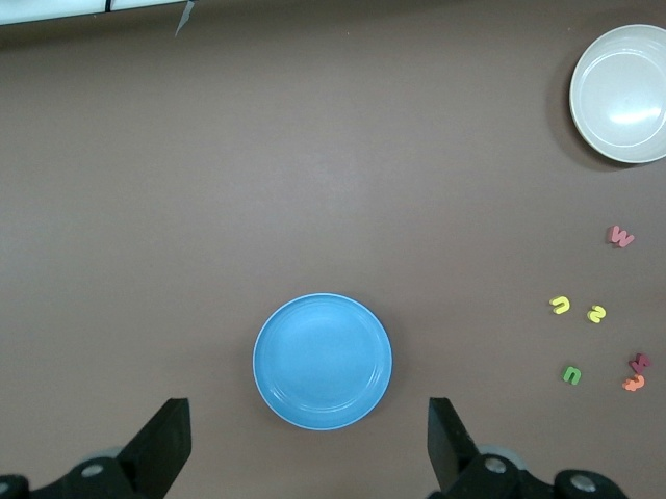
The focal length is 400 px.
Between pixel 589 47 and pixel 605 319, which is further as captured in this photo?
pixel 605 319

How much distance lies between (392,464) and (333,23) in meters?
0.658

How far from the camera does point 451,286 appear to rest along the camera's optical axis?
59.9cm

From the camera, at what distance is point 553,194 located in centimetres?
60.0

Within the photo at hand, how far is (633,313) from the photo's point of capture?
61.0 centimetres

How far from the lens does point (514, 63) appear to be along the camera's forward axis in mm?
590

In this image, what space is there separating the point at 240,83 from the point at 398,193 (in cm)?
27.7

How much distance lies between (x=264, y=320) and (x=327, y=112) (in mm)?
317

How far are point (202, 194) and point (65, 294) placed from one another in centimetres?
24.7

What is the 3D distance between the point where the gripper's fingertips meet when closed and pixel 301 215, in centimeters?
44.2

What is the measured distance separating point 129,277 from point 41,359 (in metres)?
0.177

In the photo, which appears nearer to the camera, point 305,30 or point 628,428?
point 305,30

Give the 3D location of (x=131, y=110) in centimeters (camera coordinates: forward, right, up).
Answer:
(57.4, -29.4, 20.6)

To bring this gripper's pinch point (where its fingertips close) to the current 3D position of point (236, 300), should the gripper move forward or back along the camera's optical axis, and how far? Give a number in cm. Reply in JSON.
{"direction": "forward", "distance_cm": 42.5}

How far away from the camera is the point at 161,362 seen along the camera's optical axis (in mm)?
589

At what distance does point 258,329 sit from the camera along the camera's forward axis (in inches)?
23.30

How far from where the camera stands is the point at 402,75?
58.6cm

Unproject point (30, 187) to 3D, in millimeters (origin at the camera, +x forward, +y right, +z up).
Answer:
(574, -439, 96)

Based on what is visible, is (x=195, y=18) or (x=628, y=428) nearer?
(x=195, y=18)

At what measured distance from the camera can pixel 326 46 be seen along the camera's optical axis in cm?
58.1

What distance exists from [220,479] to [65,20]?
2.303 feet

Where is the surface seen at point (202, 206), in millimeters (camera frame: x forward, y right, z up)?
(583, -194, 69)

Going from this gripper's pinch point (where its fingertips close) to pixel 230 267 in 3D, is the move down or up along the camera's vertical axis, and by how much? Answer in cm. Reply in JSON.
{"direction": "up", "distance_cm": 4.3}

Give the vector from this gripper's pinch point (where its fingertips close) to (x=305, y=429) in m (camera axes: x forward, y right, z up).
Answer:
(0.435, -0.036, -0.200)

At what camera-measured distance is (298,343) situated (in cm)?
59.0
